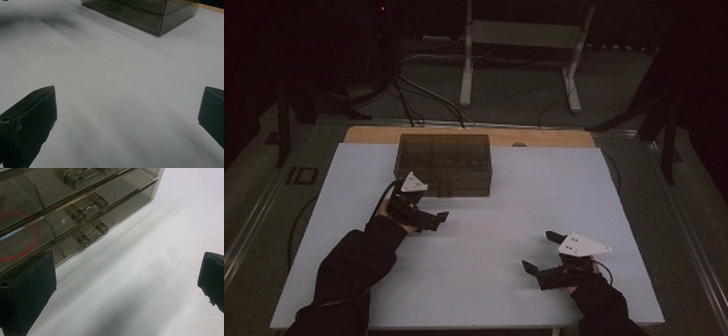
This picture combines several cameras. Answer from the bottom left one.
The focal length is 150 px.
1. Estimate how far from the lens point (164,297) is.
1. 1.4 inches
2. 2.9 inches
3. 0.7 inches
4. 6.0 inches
4
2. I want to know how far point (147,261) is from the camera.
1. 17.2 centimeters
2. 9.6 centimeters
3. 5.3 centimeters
1
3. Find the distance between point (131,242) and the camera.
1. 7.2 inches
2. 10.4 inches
1
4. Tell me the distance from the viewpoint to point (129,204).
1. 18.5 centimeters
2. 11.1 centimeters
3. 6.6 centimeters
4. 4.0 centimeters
1
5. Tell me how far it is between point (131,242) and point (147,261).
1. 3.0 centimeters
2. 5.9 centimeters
1
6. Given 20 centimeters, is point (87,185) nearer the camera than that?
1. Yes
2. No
1
